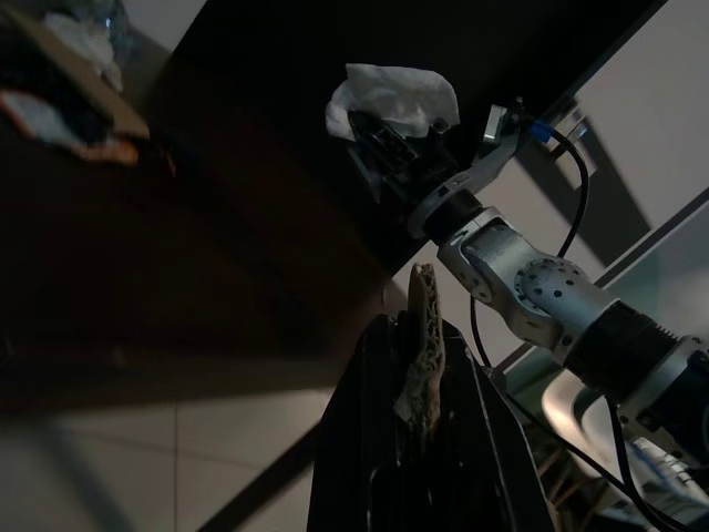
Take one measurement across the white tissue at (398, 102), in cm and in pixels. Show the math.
Physical span ≈ 10.5 cm
Edge pixels: (329, 102), (456, 102)
Span in the image = 456 − 329 = 127 px
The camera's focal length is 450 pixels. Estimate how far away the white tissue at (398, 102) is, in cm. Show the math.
Depth = focal length × physical span / span in the image = 450 × 10.5 / 127 = 37.2 cm
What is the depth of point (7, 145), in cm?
30.7
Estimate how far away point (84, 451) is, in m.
0.841
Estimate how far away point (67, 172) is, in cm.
33.8
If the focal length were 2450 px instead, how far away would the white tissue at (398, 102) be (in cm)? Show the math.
Depth = focal length × physical span / span in the image = 2450 × 10.5 / 127 = 202.6 cm
